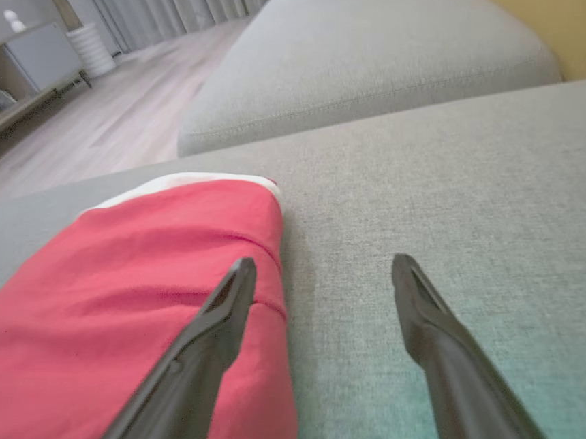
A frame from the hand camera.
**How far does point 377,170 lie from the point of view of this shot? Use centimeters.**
22.5 centimeters

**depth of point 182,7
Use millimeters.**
3327 millimeters

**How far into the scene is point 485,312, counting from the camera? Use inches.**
5.1 inches

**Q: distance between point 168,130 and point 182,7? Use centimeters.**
242.1 centimeters

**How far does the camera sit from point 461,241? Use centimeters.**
15.8 centimeters

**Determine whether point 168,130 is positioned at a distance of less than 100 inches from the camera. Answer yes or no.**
Yes

